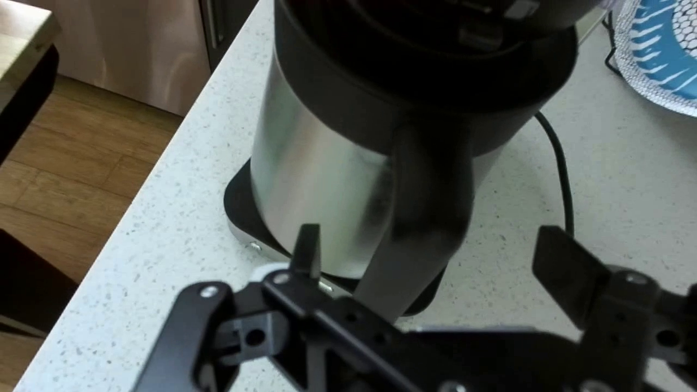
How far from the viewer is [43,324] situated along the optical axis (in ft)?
2.31

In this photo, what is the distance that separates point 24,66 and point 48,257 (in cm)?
83.2

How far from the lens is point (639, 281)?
112 mm

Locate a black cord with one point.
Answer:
(561, 169)

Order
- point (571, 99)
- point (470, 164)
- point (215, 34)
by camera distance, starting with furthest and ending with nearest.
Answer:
point (215, 34)
point (571, 99)
point (470, 164)

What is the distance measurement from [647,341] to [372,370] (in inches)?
2.28

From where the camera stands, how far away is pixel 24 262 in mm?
610

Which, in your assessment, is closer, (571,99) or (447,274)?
(447,274)

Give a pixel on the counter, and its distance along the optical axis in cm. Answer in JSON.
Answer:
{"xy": [179, 179], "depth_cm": 33.2}

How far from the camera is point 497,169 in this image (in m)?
0.41

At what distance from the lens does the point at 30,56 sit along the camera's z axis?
51.7 cm

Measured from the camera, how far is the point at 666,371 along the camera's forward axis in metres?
0.34

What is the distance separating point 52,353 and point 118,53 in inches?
44.13

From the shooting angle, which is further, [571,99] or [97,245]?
[97,245]

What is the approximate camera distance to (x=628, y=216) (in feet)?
1.34

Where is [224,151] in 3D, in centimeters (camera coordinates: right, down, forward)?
(-11.2, -4.0, 35.2)

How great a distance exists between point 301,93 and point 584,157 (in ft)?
1.26

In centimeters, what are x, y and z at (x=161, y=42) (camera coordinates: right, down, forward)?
(-49.3, -40.3, 104.0)

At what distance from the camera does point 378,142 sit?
0.16 metres
